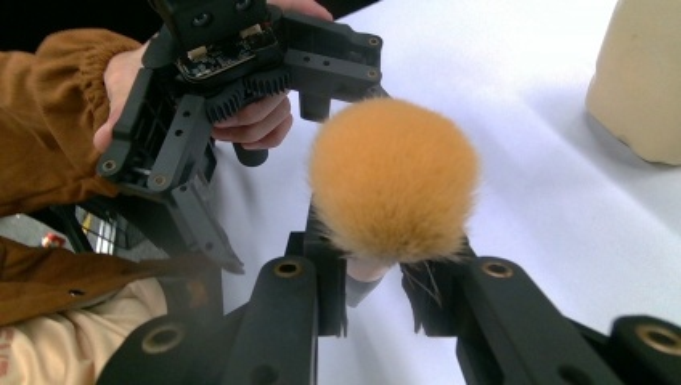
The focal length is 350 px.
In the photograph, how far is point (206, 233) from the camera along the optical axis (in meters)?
0.13

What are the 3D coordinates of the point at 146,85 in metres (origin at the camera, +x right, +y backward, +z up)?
(-0.085, -0.152, 0.047)

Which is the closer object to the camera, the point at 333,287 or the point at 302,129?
the point at 333,287

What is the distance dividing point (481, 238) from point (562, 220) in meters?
0.05

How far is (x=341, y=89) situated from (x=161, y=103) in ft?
0.28

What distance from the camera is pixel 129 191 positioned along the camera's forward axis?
147mm

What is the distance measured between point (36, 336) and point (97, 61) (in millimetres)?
256

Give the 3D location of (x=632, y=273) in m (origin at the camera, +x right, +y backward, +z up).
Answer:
(0.171, -0.203, -0.048)

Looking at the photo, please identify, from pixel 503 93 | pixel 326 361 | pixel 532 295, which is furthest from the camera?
pixel 503 93

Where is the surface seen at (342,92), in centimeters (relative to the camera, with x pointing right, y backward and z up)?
(0.1, -17.6, 5.0)

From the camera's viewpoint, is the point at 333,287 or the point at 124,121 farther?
the point at 124,121

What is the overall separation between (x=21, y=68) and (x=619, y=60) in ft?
1.43

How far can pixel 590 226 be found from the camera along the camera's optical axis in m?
0.22

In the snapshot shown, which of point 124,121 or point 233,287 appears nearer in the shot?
point 124,121

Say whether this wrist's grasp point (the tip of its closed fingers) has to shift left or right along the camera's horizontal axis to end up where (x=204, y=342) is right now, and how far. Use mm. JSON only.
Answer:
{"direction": "left", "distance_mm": 31}

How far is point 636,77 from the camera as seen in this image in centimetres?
20.6

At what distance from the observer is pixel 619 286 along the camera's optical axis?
0.20 meters

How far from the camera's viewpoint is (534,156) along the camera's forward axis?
26.4cm

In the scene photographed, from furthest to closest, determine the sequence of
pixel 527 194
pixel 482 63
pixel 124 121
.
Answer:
pixel 482 63 → pixel 527 194 → pixel 124 121

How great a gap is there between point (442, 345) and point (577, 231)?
11.4cm

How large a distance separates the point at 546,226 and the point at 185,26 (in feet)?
0.79

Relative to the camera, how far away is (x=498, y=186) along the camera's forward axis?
25.9 cm

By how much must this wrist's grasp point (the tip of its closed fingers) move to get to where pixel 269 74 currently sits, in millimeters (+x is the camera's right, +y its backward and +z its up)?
(-44, -59, 64)

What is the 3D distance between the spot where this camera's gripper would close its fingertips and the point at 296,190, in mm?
212

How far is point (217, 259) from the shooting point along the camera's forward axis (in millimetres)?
128

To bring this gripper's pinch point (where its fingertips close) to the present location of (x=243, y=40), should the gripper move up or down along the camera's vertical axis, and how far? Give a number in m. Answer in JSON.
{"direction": "up", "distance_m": 0.078}

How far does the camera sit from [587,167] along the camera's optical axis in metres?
0.25
